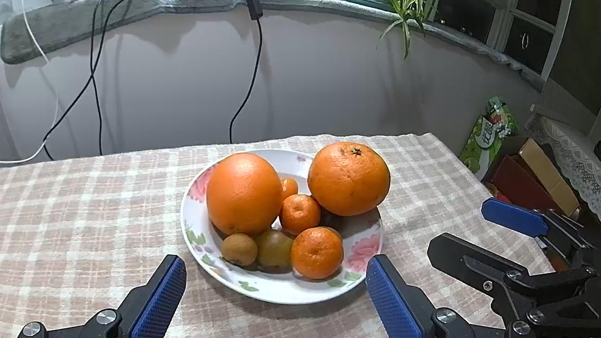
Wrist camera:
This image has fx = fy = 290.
Width of the big orange at pixel (244, 187) please. (in cm) Number only.
6.0

Distance of the big orange at pixel (244, 187) relative to the white flowered plate at pixel (360, 231), in cm? Number only.
11.4

